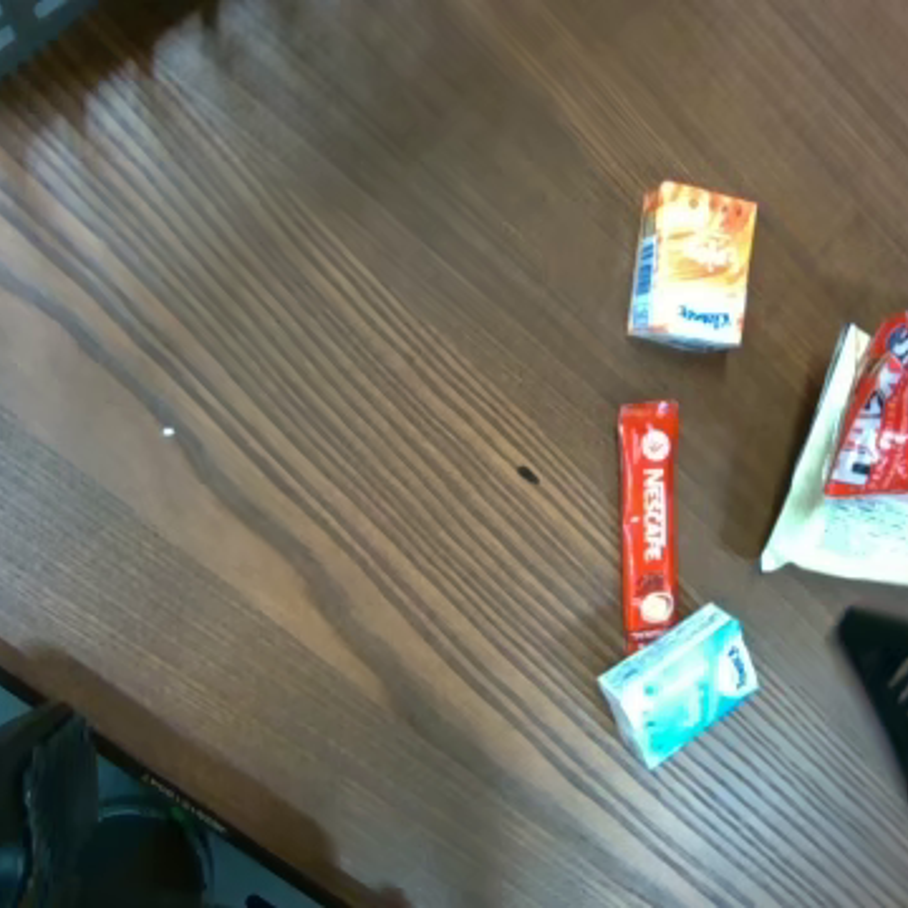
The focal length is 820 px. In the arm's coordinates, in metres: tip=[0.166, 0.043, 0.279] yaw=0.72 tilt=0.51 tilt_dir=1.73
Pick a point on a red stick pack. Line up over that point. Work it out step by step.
Red stick pack: at (651, 515)
Spot straight below the gripper: (318, 509)
Gap right in the picture ~ 0.163 m
Gap up in the picture ~ -0.005 m
Picture right, in the arm's axes = (cos(yaw), sin(yaw)) = (cos(0.72), sin(0.72)) = (0.752, 0.659)
Picture up, in the arm's axes = (-sin(yaw), cos(yaw)) = (-0.659, 0.752)
Move = gap right * picture right + gap up * picture up = 0.163 * (0.752, 0.659) + (-0.005) * (-0.659, 0.752) = (0.126, 0.104) m
Target = tip + move = (0.166, 0.043) + (0.126, 0.104) = (0.292, 0.147) m
Length of the move = sqrt(0.126**2 + 0.104**2) = 0.163 m
Lined up to begin with (within 0.02 m)? 0.163 >= 0.02, so no
